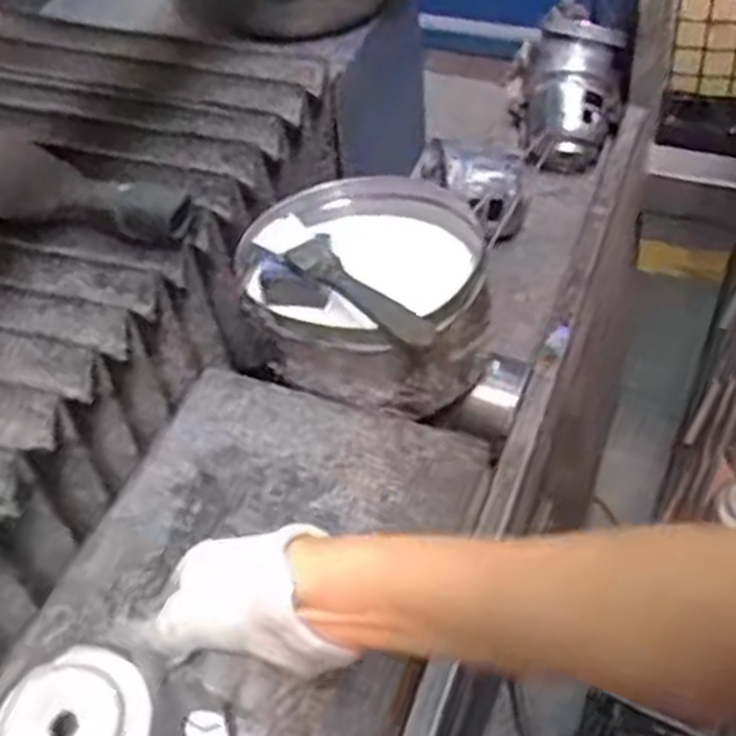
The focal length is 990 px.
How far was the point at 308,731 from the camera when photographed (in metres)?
0.468

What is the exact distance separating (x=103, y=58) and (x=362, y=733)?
491 mm

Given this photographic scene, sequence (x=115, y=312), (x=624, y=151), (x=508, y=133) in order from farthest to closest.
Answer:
1. (x=508, y=133)
2. (x=624, y=151)
3. (x=115, y=312)

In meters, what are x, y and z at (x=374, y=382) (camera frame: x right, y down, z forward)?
(0.005, 0.008, 0.579)

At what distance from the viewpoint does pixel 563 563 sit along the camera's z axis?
1.286 ft

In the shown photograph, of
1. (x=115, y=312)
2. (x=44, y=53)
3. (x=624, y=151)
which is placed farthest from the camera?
(x=624, y=151)

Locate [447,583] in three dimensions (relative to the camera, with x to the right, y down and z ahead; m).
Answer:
(0.033, 0.087, 0.405)

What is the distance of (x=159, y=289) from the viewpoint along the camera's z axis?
56.0 centimetres

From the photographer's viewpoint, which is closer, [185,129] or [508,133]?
[185,129]

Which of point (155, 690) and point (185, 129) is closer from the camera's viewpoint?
point (155, 690)

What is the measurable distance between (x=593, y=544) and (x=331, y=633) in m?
0.115

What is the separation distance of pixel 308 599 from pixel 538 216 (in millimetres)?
521

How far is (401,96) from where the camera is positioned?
0.890 m

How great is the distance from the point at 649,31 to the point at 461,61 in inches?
9.22

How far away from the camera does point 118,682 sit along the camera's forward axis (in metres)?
0.399

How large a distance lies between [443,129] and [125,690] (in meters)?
0.784

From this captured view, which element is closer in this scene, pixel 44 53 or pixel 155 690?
pixel 155 690

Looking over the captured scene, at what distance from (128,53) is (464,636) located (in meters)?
0.499

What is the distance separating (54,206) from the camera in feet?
1.932

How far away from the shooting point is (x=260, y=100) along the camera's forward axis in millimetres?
658

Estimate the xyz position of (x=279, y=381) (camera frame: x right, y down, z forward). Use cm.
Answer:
(-5.3, 0.7, 61.0)

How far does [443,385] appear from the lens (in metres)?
0.588

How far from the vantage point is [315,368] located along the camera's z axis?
584 millimetres
